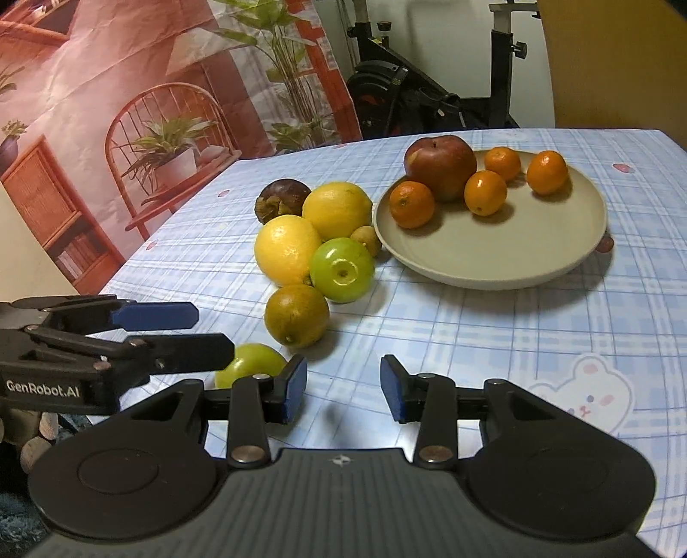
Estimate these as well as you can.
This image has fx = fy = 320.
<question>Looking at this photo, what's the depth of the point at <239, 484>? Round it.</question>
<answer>5 cm</answer>
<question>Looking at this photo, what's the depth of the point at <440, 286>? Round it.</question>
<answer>22 cm</answer>
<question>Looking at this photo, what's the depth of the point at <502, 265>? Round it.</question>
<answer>20 cm</answer>
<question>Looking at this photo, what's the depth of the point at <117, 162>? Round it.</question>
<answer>74 cm</answer>
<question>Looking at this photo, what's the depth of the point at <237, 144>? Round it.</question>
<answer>95 cm</answer>
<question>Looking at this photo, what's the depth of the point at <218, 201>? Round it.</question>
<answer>51 cm</answer>
